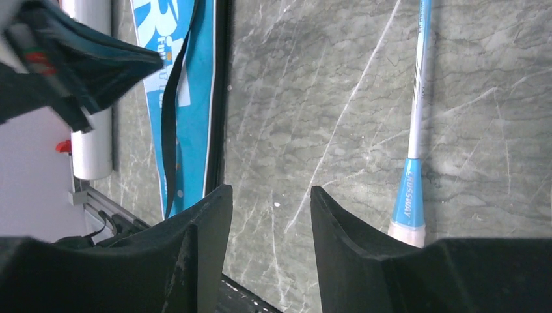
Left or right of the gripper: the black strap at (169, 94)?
left

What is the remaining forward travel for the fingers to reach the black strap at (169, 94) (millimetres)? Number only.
214

